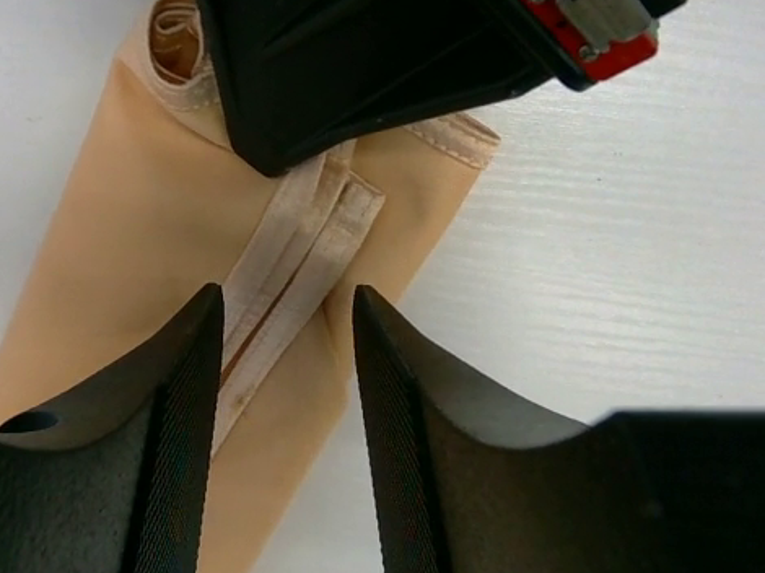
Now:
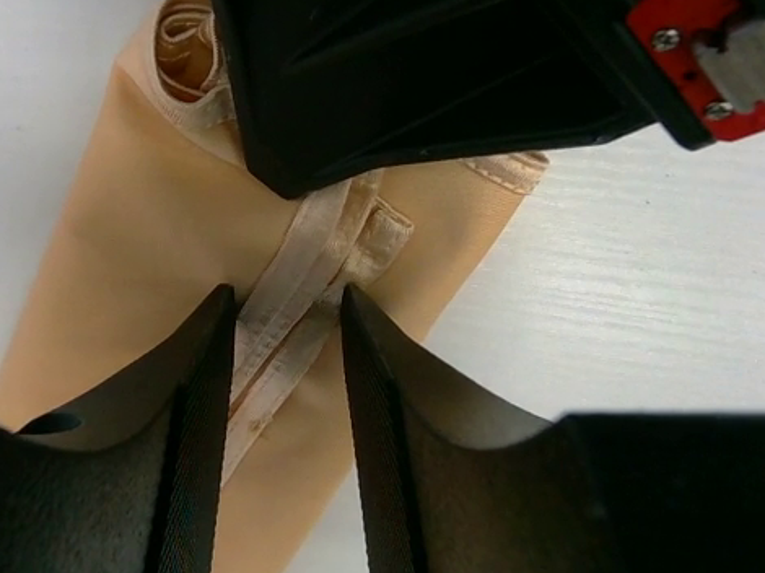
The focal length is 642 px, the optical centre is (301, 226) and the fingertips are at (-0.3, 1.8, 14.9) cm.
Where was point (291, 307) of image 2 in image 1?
[270, 283]
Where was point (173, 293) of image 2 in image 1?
[164, 273]
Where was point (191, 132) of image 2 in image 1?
[181, 114]
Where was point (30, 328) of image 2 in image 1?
[27, 315]
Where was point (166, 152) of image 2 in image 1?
[159, 136]
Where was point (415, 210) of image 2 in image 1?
[385, 183]
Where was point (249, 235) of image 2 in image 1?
[233, 213]
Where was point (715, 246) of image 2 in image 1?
[663, 220]
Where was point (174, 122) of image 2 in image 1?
[167, 104]
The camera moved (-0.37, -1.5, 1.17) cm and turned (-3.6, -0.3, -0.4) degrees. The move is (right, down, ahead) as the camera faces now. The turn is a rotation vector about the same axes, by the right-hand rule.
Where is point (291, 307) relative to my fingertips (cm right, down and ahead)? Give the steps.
Match in image 1: (270, 283)
Lens distortion: small
With the camera's turn undone = (270, 283) rotated by (3.6, 0.3, 0.4) degrees = (273, 242)
Parallax in y = 242 - 307 = -65 px
Pixels from centre = 242 - 226 = 16 px
Depth = (focal length * move down - pixels from centre * move ahead) / parallax = (642 * (-1.5) - 16 * 1.17) / (-65) = (-963 - 18.72) / (-65) = -981.72 / (-65) = 15.1 cm
Right of the camera = (x - centre x) * depth / focal length = (291 - 301) * 15.1 / 642 = -0.2 cm
Down from the camera = (y - centre y) * depth / focal length = (307 - 226) * 15.1 / 642 = 1.9 cm
Offset = (right, down, depth) - fingertips = (-0.2, 1.9, 15.1) - (-0.3, 1.8, 14.9) = (0.1, 0.1, 0.2) cm
Between the fingers? yes
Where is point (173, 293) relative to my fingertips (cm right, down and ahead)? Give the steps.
Match in image 1: (164, 273)
Lens distortion: small
With the camera's turn undone = (164, 273) rotated by (3.6, 0.3, 0.4) degrees = (168, 232)
Parallax in y = 232 - 293 = -61 px
Pixels from centre = 232 - 226 = 6 px
Depth = (focal length * move down - pixels from centre * move ahead) / parallax = (642 * (-1.5) - 6 * 1.17) / (-61) = (-963 - 7.02) / (-61) = -970.02 / (-61) = 15.9 cm
Right of the camera = (x - centre x) * depth / focal length = (173 - 301) * 15.9 / 642 = -3.2 cm
Down from the camera = (y - centre y) * depth / focal length = (293 - 226) * 15.9 / 642 = 1.7 cm
Offset = (right, down, depth) - fingertips = (-3.2, 1.7, 15.9) - (-0.3, 1.8, 14.9) = (-2.9, -0.1, 1.0) cm
Between the fingers? maybe
